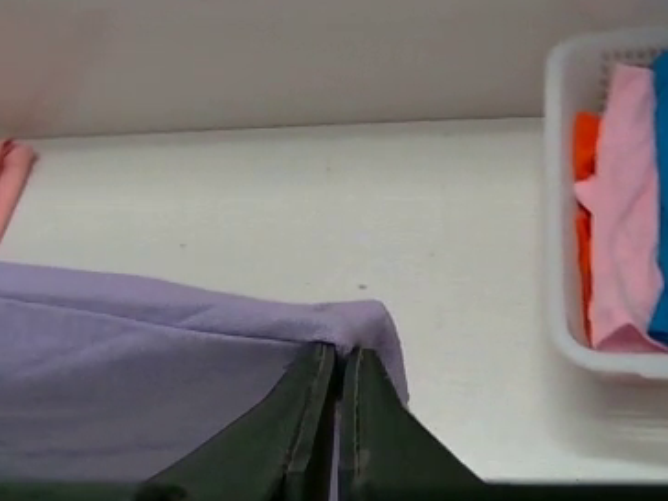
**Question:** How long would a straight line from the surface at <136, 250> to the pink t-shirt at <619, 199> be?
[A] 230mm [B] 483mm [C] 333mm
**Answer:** [B] 483mm

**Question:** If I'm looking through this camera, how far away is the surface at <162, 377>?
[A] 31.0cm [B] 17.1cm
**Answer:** [B] 17.1cm

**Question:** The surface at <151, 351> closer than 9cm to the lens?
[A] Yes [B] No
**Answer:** [B] No

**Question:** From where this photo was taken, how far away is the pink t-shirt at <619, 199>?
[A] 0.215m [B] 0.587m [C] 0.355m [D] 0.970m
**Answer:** [B] 0.587m

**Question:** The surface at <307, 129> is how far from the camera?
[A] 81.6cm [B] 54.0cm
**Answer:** [A] 81.6cm

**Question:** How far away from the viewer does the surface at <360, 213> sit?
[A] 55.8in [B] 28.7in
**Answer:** [B] 28.7in

